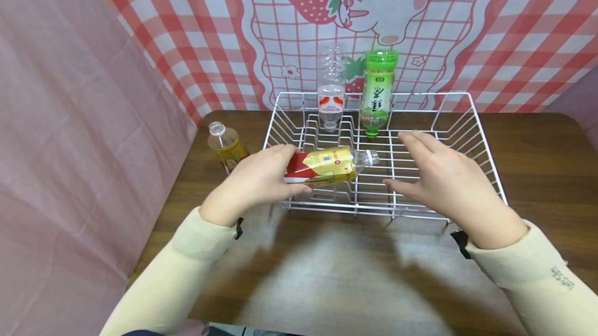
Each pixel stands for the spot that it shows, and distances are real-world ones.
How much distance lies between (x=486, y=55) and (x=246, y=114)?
61.5cm

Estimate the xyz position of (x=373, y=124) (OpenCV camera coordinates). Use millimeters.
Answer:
(178, -114, 612)

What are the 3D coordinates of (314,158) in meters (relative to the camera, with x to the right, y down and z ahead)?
(0.025, -0.016, 0.414)

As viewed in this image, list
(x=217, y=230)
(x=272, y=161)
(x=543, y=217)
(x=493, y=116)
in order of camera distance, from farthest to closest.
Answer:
(x=493, y=116), (x=543, y=217), (x=272, y=161), (x=217, y=230)

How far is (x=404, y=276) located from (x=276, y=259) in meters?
0.25

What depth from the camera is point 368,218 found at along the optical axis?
0.55 m

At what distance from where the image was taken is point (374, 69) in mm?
532

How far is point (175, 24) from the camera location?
0.55m

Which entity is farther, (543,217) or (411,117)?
(411,117)

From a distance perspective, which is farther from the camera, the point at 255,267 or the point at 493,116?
the point at 493,116

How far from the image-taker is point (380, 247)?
1.699ft

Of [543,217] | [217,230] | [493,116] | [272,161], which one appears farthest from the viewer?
[493,116]

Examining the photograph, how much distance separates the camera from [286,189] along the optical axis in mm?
379

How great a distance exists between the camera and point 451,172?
0.31 m

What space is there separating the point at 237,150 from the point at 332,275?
0.35 meters

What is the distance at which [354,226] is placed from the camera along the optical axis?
0.54m

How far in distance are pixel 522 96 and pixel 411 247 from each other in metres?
0.51

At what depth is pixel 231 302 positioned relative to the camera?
0.49 meters

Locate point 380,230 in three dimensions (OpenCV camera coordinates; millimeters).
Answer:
(168, 142, 531)

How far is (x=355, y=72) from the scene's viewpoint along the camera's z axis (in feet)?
2.00

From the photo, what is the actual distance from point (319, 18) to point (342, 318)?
62.2 centimetres

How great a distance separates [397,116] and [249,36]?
0.46 m

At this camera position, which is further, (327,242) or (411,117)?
(411,117)
